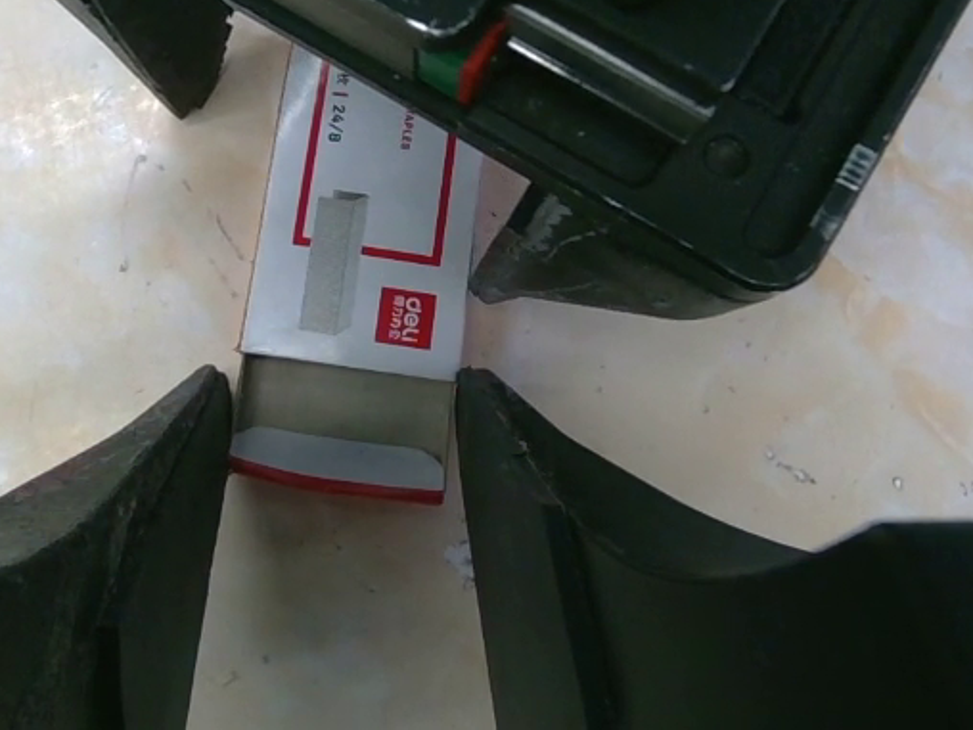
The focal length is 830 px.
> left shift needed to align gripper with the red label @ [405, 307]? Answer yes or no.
No.
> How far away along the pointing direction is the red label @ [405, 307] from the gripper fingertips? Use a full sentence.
The forward distance from the fingertips along the approach axis to the red label @ [405, 307] is 1.2 centimeters.
